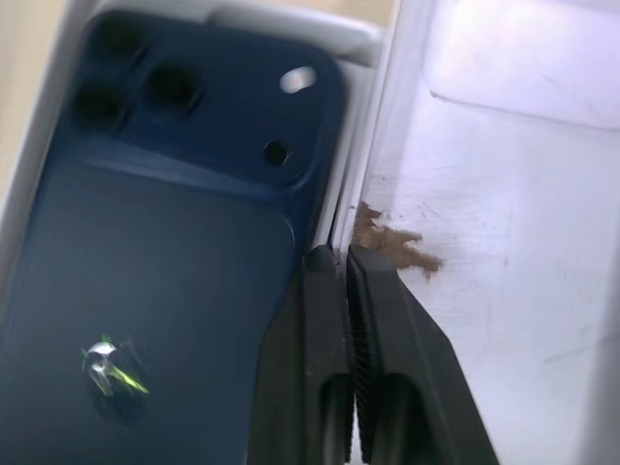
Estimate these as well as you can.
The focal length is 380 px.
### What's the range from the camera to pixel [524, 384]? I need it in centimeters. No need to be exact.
~11 cm

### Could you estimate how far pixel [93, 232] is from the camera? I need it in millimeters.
~96 mm

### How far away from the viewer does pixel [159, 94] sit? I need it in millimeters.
~98 mm

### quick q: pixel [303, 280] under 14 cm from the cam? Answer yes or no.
yes

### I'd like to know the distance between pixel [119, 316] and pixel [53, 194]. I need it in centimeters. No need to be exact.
~4 cm

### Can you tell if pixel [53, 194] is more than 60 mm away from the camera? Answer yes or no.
yes

